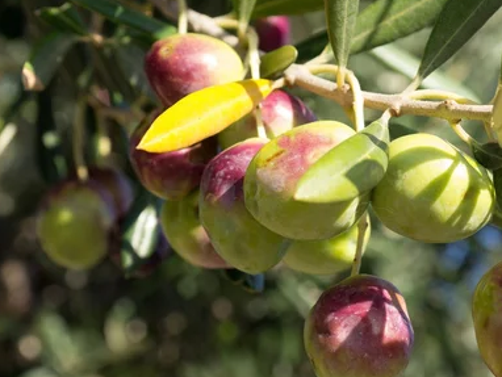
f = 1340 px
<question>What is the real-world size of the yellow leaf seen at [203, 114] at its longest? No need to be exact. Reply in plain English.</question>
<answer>Taking its longest dimension, the yellow leaf seen at [203, 114] measures about 3 centimetres.</answer>
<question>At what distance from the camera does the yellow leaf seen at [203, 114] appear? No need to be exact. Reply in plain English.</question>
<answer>In this image, the depth of the yellow leaf seen at [203, 114] is roughly 24 centimetres.</answer>
